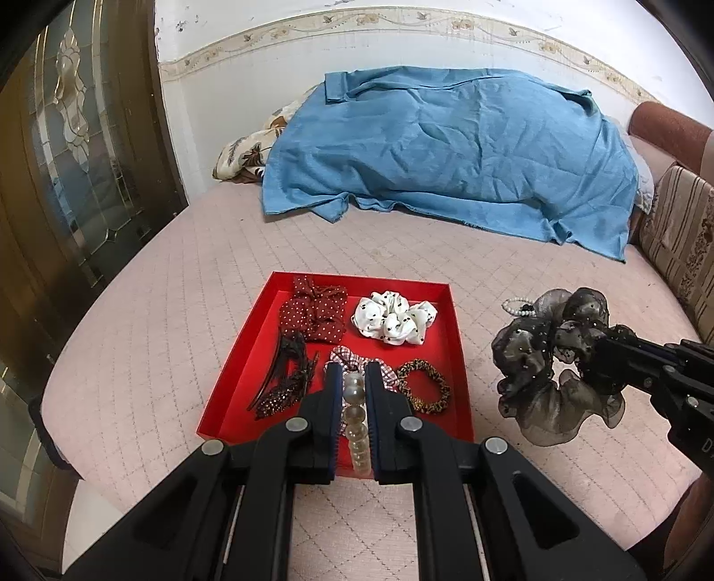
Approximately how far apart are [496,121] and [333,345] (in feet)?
1.877

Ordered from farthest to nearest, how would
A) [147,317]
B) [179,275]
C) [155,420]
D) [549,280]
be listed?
[179,275]
[549,280]
[147,317]
[155,420]

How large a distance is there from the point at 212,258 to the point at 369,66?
0.748 metres

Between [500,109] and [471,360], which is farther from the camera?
[500,109]

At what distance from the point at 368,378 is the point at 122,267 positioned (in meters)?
1.052

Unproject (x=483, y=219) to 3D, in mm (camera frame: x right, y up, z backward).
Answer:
(276, 172, -526)

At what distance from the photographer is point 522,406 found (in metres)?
0.129

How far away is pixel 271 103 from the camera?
757mm

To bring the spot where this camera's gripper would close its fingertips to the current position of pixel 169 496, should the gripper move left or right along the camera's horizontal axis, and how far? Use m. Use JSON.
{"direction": "left", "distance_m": 0.047}

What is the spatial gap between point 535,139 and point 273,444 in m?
0.676

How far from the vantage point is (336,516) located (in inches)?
6.84

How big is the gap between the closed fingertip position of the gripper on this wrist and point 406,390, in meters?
0.148

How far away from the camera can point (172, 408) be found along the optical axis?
23.7cm

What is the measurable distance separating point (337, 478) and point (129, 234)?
104.6cm

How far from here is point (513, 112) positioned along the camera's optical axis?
433 millimetres

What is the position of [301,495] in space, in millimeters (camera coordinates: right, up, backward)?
(-45, -166, -186)

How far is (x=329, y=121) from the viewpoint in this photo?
0.609 m

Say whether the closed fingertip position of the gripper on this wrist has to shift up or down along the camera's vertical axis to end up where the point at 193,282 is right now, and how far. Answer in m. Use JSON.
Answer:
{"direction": "up", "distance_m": 0.065}

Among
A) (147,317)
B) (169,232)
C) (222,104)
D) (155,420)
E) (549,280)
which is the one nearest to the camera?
(155,420)

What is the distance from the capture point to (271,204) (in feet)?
1.772

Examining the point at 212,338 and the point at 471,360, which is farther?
the point at 212,338

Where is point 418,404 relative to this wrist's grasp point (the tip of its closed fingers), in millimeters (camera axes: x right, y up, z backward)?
(61, -64, -111)

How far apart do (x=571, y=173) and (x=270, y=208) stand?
687 millimetres

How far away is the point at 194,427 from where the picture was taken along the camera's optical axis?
0.738 ft

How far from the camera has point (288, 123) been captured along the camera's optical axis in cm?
62.6

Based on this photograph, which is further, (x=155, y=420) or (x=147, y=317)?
(x=147, y=317)

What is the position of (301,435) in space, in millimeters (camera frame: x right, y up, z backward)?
(-16, -40, -73)
